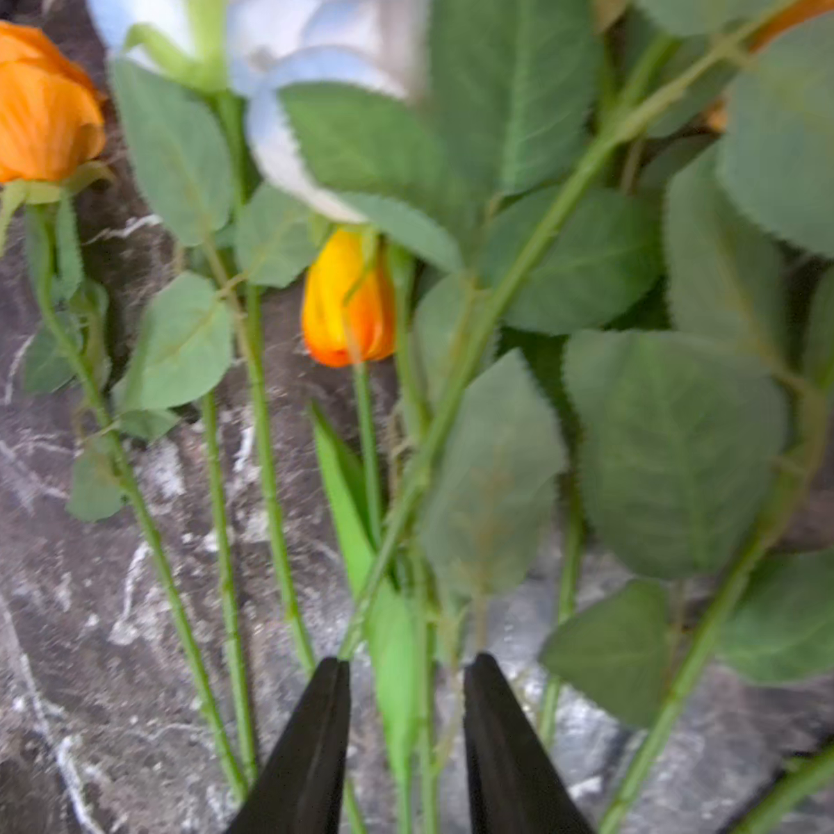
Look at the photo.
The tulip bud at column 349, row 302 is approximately 2.9 cm in width.
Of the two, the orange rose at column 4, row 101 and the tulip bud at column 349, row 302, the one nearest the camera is the tulip bud.
